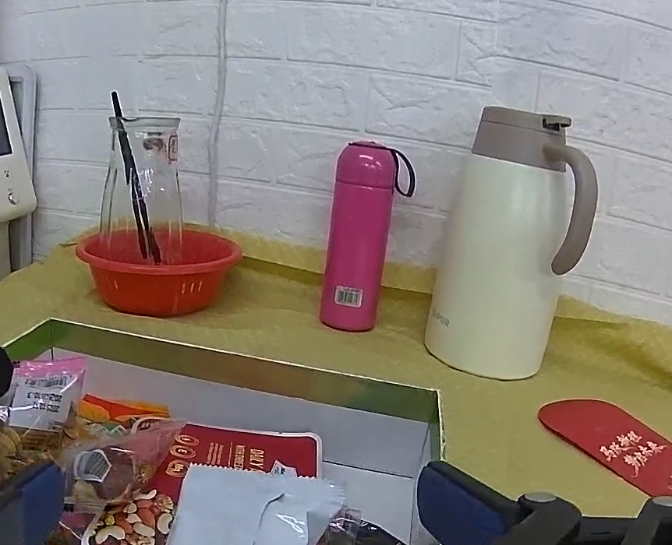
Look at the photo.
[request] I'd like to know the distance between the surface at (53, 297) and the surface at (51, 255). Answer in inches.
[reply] approx. 7.0 inches
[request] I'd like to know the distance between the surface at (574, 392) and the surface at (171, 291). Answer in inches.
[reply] approx. 16.7 inches
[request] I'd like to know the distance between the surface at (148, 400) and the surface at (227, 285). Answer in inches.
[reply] approx. 12.9 inches
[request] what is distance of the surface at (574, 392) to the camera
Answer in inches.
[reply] approx. 21.4 inches
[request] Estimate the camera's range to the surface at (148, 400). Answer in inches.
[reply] approx. 15.1 inches
